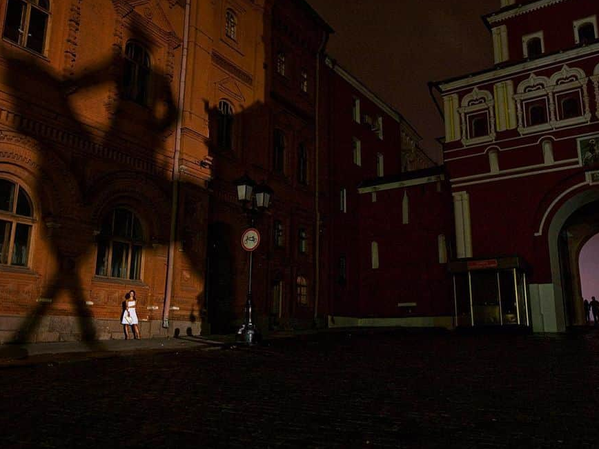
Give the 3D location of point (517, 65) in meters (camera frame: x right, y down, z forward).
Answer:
(10.74, -7.83, 23.60)

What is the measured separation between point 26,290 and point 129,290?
305cm

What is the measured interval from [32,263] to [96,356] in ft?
15.4

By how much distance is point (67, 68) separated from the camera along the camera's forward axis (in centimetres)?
1408

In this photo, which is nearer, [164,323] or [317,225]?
[164,323]

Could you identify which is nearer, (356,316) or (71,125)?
(71,125)

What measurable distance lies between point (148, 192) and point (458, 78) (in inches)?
689

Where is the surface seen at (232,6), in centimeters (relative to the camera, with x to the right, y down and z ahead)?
(-284, -935, 2114)

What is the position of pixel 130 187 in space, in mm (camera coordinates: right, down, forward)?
(-5128, -1135, 15225)

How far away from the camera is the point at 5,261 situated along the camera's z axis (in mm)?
12347

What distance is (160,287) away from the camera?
52.0ft

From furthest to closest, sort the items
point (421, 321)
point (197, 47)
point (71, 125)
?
point (421, 321), point (197, 47), point (71, 125)

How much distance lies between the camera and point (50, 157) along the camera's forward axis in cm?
1320

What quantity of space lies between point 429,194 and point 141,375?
23746 mm

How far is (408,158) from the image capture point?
38.8 m

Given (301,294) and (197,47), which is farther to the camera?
(301,294)

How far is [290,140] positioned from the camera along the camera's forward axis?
79.0 feet

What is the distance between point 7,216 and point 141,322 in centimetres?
483

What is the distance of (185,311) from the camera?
16.5 metres

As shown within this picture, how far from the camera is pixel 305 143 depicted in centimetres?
2538

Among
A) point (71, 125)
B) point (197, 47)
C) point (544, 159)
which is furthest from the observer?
point (544, 159)

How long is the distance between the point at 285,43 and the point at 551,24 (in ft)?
44.3

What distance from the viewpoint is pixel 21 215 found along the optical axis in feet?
41.7
